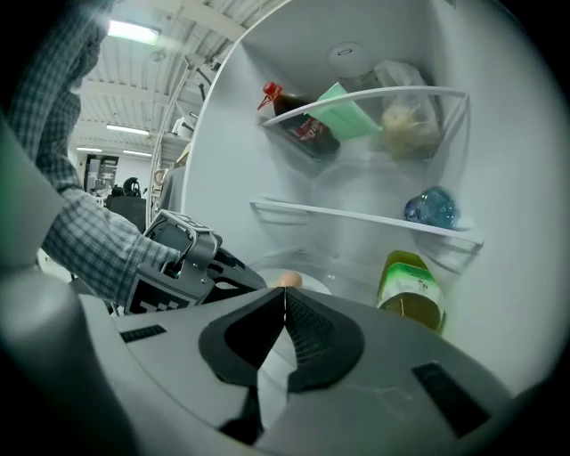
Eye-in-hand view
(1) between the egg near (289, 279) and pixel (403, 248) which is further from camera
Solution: pixel (403, 248)
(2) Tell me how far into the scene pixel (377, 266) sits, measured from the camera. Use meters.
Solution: 0.361
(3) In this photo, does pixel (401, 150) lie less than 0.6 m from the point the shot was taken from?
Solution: Yep
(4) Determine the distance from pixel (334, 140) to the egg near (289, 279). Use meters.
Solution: 0.417
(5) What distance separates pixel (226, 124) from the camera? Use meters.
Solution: 0.228
